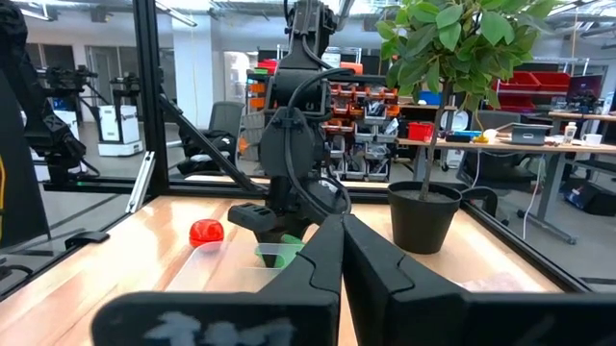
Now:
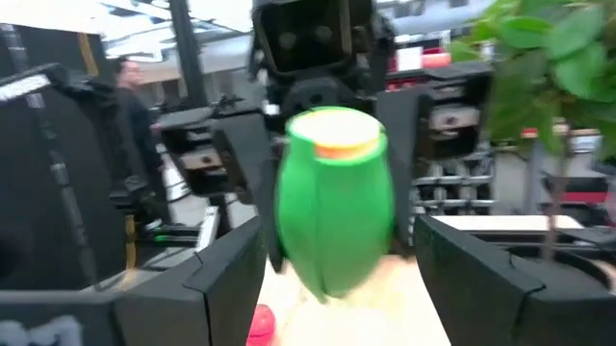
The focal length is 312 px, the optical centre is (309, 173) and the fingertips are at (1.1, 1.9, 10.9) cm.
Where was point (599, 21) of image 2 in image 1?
[461, 12]
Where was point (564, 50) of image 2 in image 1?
[444, 24]
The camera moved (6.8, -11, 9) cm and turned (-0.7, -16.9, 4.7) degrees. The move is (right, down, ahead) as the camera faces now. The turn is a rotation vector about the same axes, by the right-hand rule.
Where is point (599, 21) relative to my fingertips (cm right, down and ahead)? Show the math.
Same point in image 1: (461, 12)
Lens distortion: small
Without the rotation = (461, 12) rotated by (0.7, 16.9, -4.7) degrees = (581, -48)
Shift in y = -48 - 21 = -69 px
Pixels from centre = -48 - 173 = -221 px
Depth = (focal length * move down - pixels from centre * move ahead) / shift = (312 * (-11) - (-221) * 9) / (-69) = (-3432 - (-1989)) / (-69) = -1443 / (-69) = 20.9 cm
Right of the camera: about 19.6 cm
Down from the camera: about -10.3 cm
From the fingertips = (right, down, depth) - fingertips = (19.6, -10.3, 20.9) - (1.1, 1.9, 10.9) = (18.5, -12.2, 10.0) cm
Between the fingers? no
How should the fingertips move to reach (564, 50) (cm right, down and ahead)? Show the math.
Same point in image 1: (444, 24)
Lens distortion: small
Without the rotation = (444, 24) rotated by (0.7, 16.9, -4.7) degrees = (558, -28)
Shift in y = -28 - 50 = -78 px
Pixels from centre = -28 - 173 = -201 px
Depth = (focal length * move down - pixels from centre * move ahead) / shift = (312 * (-11) - (-201) * 9) / (-78) = (-3432 - (-1809)) / (-78) = -1623 / (-78) = 20.8 cm
Right of the camera: about 17.2 cm
Down from the camera: about -8.4 cm
From the fingertips = (right, down, depth) - fingertips = (17.2, -8.4, 20.8) - (1.1, 1.9, 10.9) = (16.1, -10.3, 9.9) cm
Between the fingers? no
